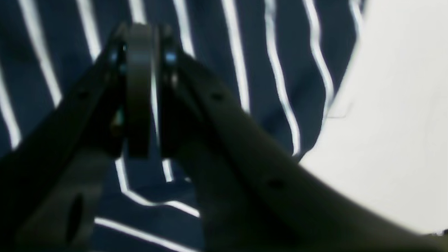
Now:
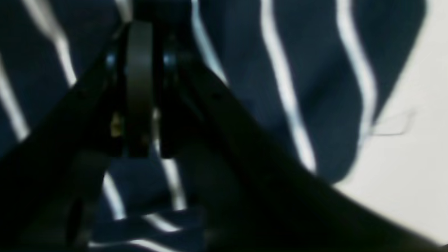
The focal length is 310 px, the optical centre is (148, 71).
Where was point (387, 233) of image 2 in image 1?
on the gripper
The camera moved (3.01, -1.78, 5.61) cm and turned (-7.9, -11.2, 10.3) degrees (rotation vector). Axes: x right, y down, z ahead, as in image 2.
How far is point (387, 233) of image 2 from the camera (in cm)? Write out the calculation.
Same point in image 1: it moves with the camera, so can't triangulate
Depth ≈ 4.8 cm
